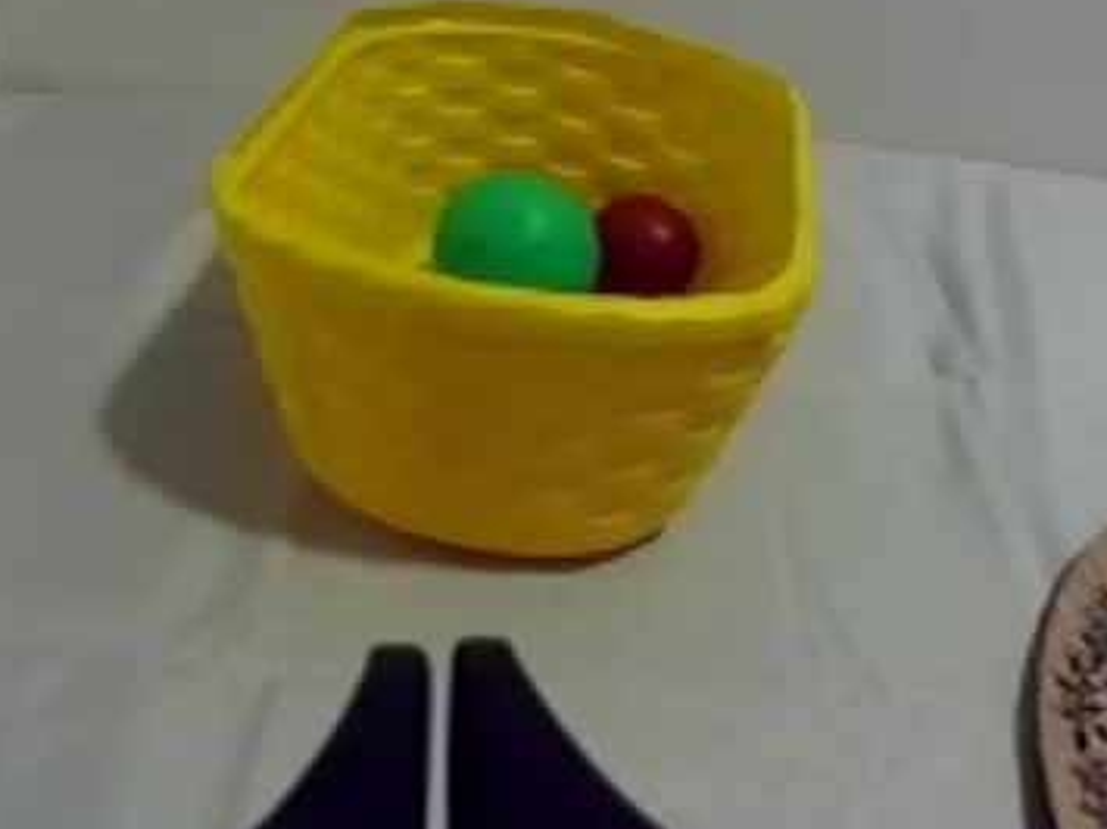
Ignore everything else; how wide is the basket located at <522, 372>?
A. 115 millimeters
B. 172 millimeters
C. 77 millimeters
B
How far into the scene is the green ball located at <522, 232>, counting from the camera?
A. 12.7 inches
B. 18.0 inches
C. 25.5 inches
B
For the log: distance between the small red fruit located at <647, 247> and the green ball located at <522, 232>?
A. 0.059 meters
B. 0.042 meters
A
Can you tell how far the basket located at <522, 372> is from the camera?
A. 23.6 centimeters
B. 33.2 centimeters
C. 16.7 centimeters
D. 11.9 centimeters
B
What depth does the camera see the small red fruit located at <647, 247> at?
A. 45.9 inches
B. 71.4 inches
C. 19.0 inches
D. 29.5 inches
C
